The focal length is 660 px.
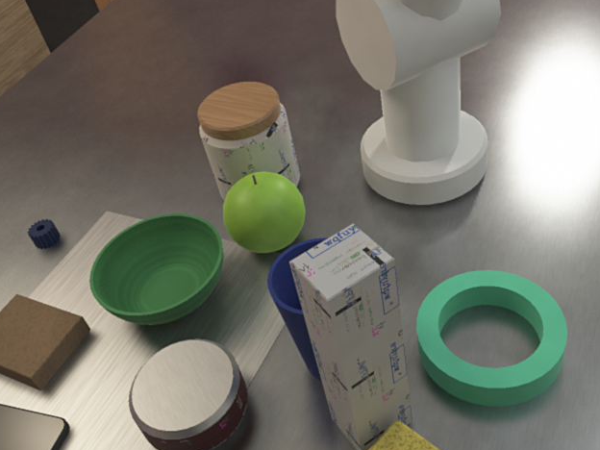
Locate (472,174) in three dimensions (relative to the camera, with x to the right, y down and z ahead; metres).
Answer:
(0.162, -0.047, 0.621)

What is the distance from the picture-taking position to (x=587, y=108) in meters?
0.695

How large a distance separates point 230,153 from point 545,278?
0.297 meters

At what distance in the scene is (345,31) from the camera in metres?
0.577

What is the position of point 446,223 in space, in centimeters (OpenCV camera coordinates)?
(13.5, -0.1, 61.1)

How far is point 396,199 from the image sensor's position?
636 mm

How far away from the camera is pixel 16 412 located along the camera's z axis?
0.532 meters

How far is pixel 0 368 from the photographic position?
0.561m

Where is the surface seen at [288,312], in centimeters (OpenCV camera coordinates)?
(-0.7, 5.9, 44.4)

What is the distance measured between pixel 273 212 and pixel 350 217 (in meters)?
0.096

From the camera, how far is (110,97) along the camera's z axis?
34.76 inches

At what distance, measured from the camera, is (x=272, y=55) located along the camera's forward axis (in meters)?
0.889

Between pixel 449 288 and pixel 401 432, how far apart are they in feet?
0.429

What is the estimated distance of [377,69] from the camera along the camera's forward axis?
55.4cm

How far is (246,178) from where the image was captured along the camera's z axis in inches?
23.59

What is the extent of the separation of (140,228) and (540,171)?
38.5 cm

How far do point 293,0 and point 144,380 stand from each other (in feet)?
2.233

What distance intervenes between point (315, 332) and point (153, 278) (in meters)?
0.265
